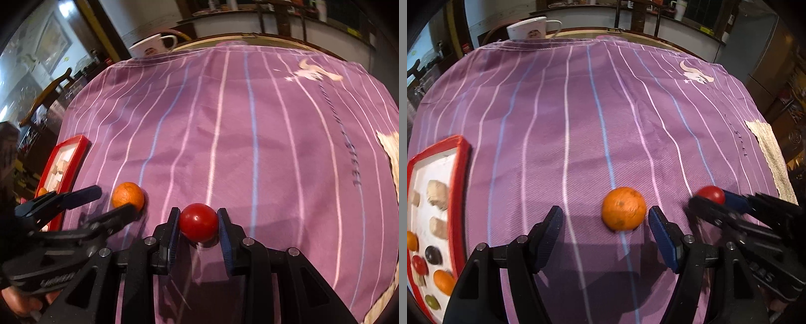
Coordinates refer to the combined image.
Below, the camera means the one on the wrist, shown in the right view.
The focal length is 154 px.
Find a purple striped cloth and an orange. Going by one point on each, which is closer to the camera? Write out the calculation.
Purple striped cloth: at (581, 125), depth ~ 17.1 cm
Orange: at (623, 208), depth ~ 11.0 cm
Depths: 11.0 < 17.1
Answer: orange
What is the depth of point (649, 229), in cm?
12.9
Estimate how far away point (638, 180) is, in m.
0.149
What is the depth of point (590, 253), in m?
0.116
